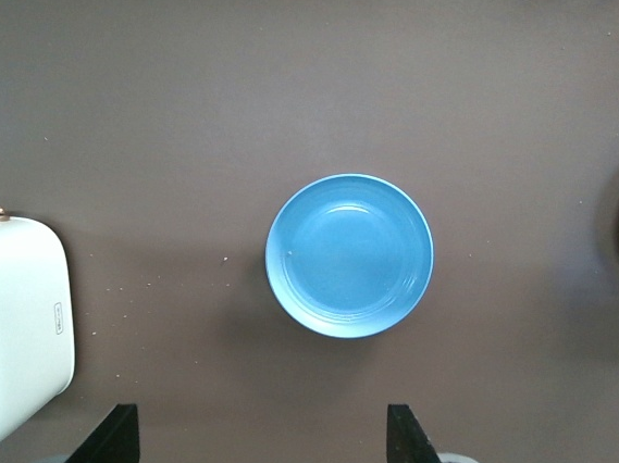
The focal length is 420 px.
how far ahead of the gripper tips is the blue plate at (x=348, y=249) along its axis
14.0in
Tell me the sideways offset of the blue plate relative to the end effector.
right 3.2in
